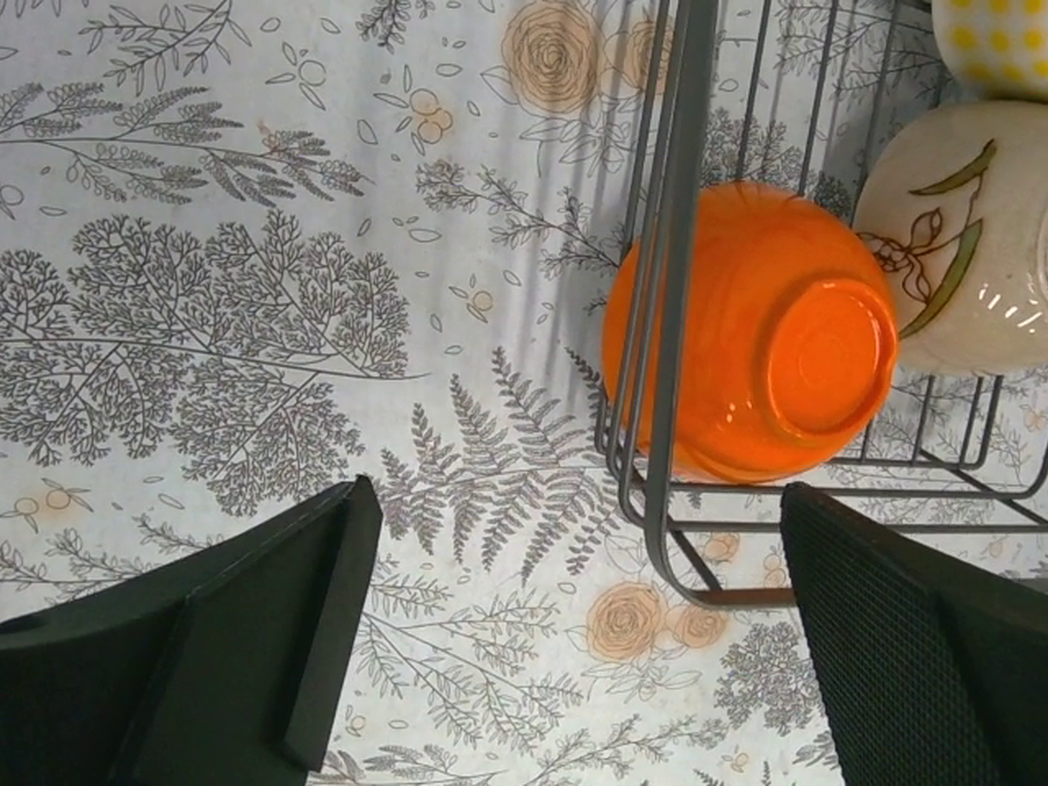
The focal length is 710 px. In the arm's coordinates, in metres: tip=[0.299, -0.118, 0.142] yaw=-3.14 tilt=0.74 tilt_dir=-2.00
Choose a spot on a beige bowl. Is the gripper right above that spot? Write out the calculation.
Beige bowl: pixel (1007, 208)
Spot straight below the gripper: (453, 380)
Gap right in the image ≈ 0.181 m
Gap up in the image ≈ 0.066 m
Image right, in the arm's axes = (cos(yaw), sin(yaw)) = (cos(-3.14), sin(-3.14)) = (-1.000, -0.002)
Image up, in the arm's axes = (-sin(yaw), cos(yaw)) = (0.002, -1.000)
Move = gap right · image right + gap up · image up = 0.181 · (-1.000, -0.002) + 0.066 · (0.002, -1.000) = (-0.181, -0.066) m
New position = tip + move = (0.299, -0.118) + (-0.181, -0.066) = (0.118, -0.184) m
Length of the move = √((-0.181)² + (-0.066)²) = 0.193 m
Lined up (within 0.02 m)? 0.193 ≥ 0.02, so no
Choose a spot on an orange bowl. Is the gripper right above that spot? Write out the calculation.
Orange bowl: pixel (791, 344)
Spot straight below the gripper: (453, 380)
Gap right in the image ≈ 0.094 m
Gap up in the image ≈ 0.021 m
Image right, in the arm's axes = (cos(yaw), sin(yaw)) = (cos(-3.14), sin(-3.14)) = (-1.000, -0.002)
Image up, in the arm's axes = (-sin(yaw), cos(yaw)) = (0.002, -1.000)
Move = gap right · image right + gap up · image up = 0.094 · (-1.000, -0.002) + 0.021 · (0.002, -1.000) = (-0.094, -0.021) m
New position = tip + move = (0.299, -0.118) + (-0.094, -0.021) = (0.205, -0.139) m
Length of the move = √((-0.094)² + (-0.021)²) = 0.096 m
Lined up (within 0.02 m)? 0.096 ≥ 0.02, so no
